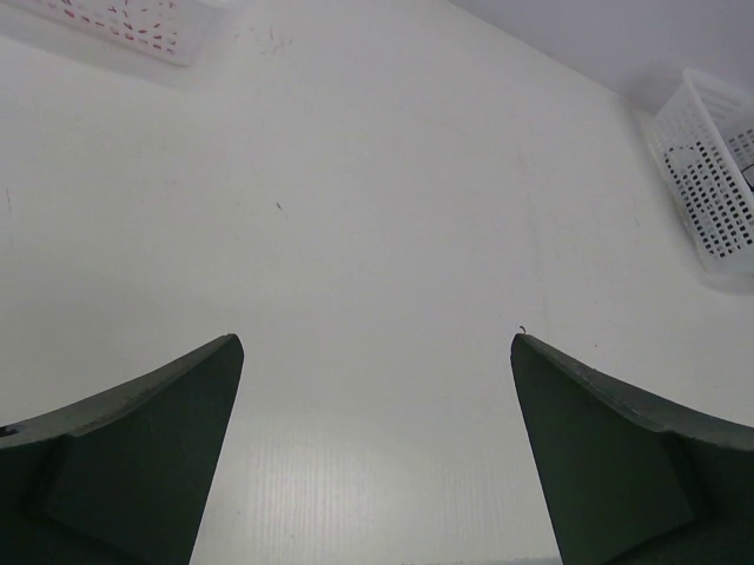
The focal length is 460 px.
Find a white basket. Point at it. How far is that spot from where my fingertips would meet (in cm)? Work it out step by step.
Where the fingertips would meet: at (374, 343), depth ≈ 14.9 cm
White basket: at (702, 130), depth ≈ 67.9 cm
Forward = object depth - fingertip depth = 67.9 - 14.9 = 53.0 cm
Right of the fingertips ≈ 48.2 cm
Down from the fingertips ≈ -25.5 cm
Total distance = sqrt(forward^2 + right^2 + down^2) = sqrt(53.0^2 + 48.2^2 + (-25.5)^2) = 76.0 cm
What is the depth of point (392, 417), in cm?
36.4
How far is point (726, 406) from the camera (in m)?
0.579
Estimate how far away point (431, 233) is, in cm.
45.7
